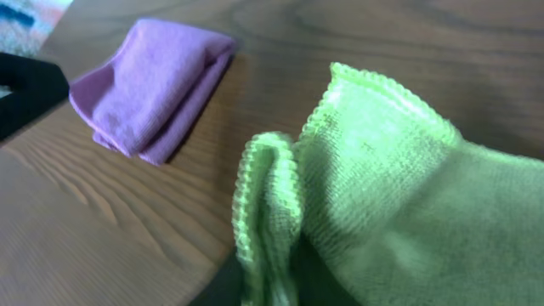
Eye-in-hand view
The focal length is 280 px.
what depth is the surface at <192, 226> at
about 0.219 m

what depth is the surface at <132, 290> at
about 0.222 m

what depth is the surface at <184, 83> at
about 0.246 m

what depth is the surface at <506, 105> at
about 0.153 m

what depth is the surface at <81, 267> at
about 0.259 m

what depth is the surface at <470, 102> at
about 0.162 m

